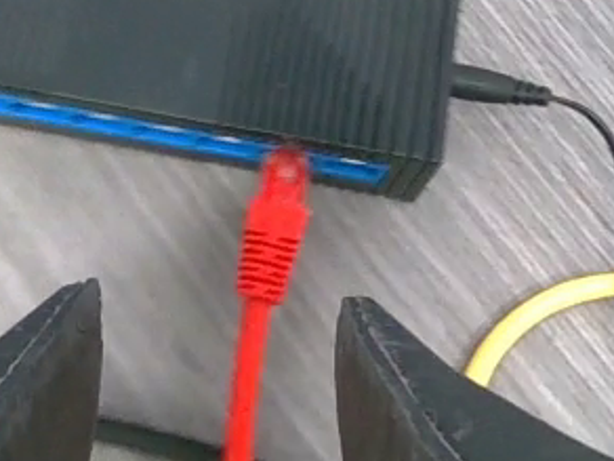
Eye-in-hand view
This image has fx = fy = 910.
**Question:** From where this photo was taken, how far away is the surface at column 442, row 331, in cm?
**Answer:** 22cm

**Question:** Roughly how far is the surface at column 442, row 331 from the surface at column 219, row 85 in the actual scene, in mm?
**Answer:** 79mm

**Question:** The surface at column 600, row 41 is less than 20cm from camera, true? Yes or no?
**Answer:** No

